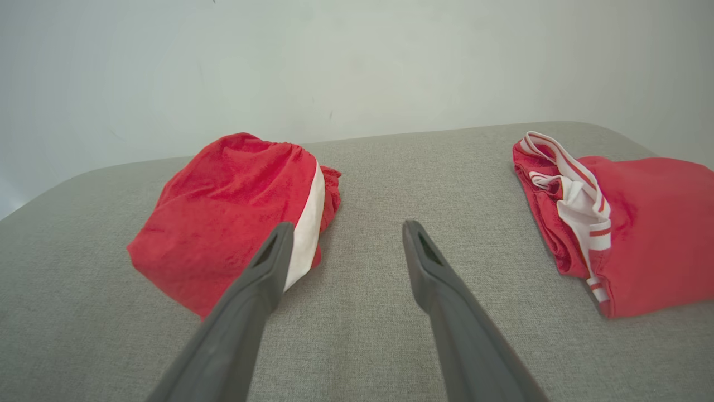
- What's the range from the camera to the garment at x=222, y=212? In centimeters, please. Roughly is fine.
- Somewhere near 19 cm.
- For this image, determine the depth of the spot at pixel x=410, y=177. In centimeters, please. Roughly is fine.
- Estimated at 31 cm.
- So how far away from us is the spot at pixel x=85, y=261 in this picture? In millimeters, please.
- The spot at pixel x=85, y=261 sits about 276 mm away.
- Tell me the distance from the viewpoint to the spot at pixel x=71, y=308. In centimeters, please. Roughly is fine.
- The depth is 23 cm.
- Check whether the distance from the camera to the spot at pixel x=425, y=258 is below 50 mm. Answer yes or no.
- no
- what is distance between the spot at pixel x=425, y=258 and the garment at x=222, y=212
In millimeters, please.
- They're about 156 mm apart.
